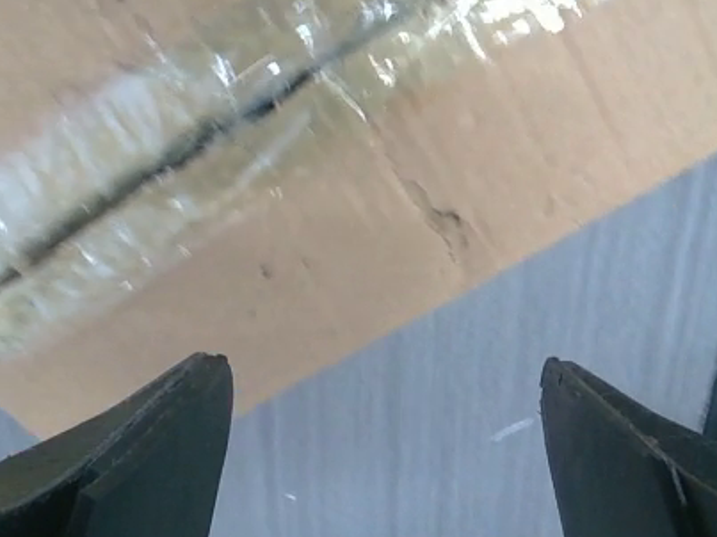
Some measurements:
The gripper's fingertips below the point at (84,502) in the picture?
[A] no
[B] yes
[A] no
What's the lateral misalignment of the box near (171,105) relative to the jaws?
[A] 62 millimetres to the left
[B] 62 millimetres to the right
[A] 62 millimetres to the left
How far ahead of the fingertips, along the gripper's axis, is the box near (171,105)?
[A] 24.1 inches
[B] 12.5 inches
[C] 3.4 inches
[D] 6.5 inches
[C] 3.4 inches
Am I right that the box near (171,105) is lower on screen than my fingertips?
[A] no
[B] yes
[A] no
